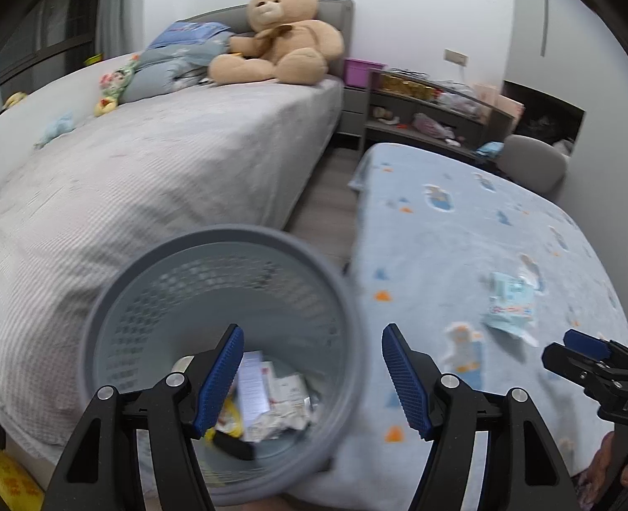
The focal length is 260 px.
**Find the depth of the surface at (370, 107). (in cm)**
Approximately 132.1 centimetres

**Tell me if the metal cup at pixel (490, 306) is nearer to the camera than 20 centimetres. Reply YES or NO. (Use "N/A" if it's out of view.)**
N/A

**Depth estimate for the cluttered shelf, please. (in cm)
(Use "N/A" if it's out of view.)**
Approximately 126.3 centimetres

**Can you see a blue blanket? Reply YES or NO.**
YES

**What distance is the grey bed at pixel (145, 174) from the camera at, in cm? (Use "N/A" if it's out of view.)**
Approximately 28.3 centimetres

